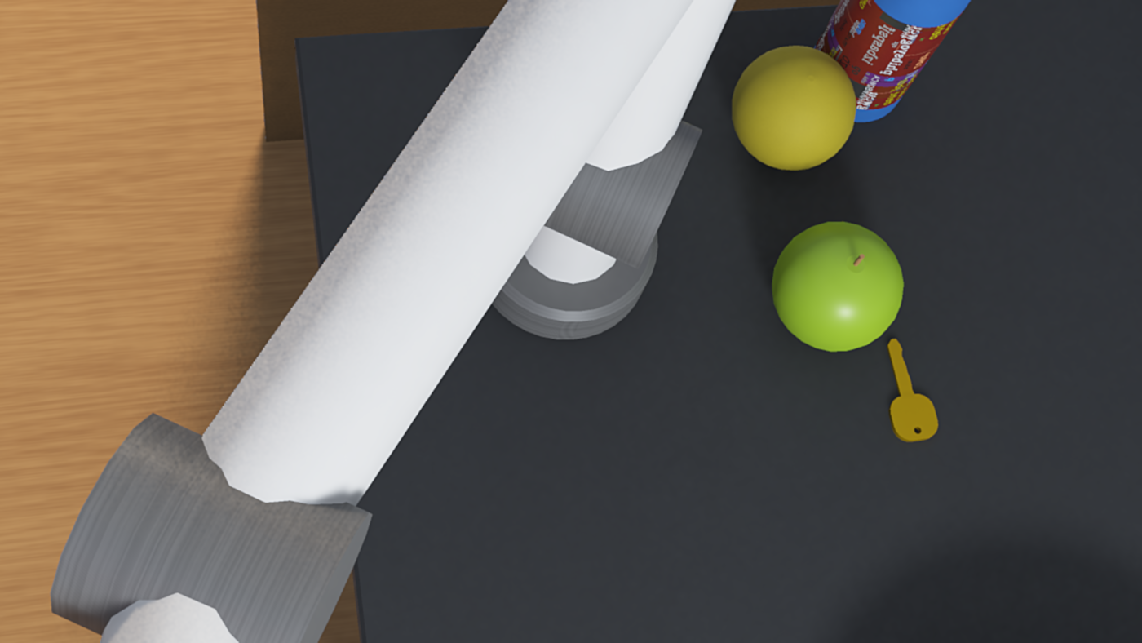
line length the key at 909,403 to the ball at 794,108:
16.7 cm
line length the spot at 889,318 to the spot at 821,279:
4.4 cm
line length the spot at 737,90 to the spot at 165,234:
90.4 cm
